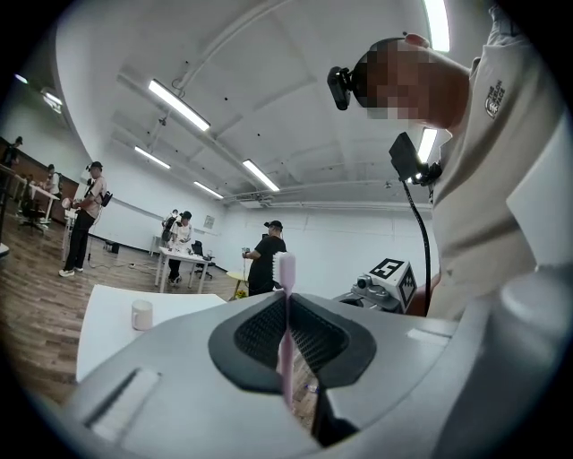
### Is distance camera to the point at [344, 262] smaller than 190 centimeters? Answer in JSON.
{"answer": false}

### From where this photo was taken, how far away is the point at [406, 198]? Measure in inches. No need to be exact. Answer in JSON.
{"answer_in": 116}

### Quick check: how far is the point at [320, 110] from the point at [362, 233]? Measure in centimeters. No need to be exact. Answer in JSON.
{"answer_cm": 307}

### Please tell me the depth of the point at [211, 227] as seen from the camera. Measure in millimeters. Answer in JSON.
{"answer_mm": 5988}

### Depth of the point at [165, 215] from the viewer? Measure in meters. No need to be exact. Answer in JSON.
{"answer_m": 4.20}

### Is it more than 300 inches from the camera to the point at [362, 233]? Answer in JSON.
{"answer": false}

